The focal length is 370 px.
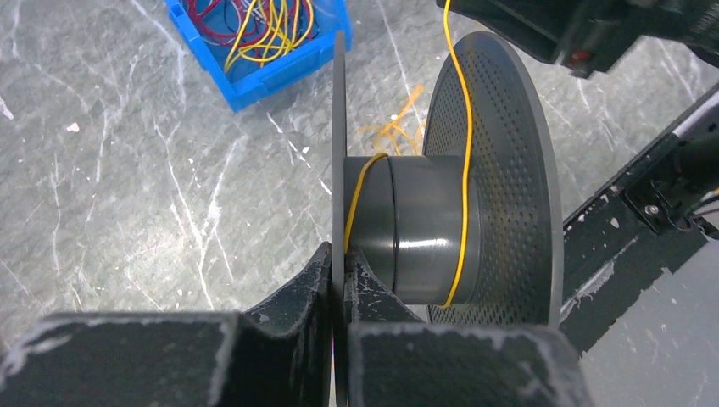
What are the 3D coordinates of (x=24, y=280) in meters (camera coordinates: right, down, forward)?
(-0.348, 0.077, 0.377)

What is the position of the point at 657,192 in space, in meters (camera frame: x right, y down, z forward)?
(0.360, -0.017, 0.435)

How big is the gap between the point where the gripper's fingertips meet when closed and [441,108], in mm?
111

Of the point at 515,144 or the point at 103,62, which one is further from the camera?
the point at 103,62

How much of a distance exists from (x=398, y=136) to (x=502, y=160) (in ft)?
0.969

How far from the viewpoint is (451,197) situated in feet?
0.549

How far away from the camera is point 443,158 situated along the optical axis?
7.11 inches

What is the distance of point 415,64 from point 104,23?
14.74 inches

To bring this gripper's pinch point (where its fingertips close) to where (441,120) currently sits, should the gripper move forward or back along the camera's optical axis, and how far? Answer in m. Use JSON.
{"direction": "forward", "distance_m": 0.063}

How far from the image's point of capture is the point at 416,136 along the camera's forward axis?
0.436 m

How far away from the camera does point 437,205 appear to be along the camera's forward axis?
0.166 meters

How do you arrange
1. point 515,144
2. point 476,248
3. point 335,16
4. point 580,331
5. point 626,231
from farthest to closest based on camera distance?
point 626,231
point 580,331
point 335,16
point 476,248
point 515,144

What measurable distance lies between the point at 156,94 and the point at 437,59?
338 mm

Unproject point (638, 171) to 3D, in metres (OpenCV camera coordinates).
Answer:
(0.349, -0.042, 0.451)

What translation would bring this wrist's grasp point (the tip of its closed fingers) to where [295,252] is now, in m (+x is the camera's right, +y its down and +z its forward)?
(-0.063, 0.034, 0.254)

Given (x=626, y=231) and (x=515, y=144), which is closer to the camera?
(x=515, y=144)

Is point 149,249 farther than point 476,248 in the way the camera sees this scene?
Yes

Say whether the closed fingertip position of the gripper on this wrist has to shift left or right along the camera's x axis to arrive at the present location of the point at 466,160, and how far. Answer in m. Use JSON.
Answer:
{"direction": "right", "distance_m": 0.057}

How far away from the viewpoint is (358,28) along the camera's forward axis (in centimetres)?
45.3

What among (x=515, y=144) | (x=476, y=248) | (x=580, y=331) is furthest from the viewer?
(x=580, y=331)

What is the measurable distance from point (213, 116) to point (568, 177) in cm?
43.0

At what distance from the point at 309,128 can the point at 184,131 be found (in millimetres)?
142

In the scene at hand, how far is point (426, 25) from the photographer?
0.461 m

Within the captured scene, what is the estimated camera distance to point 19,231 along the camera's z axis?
0.384 meters

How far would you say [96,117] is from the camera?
41.0 cm

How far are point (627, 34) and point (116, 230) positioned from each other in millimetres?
457

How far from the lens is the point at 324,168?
1.383ft
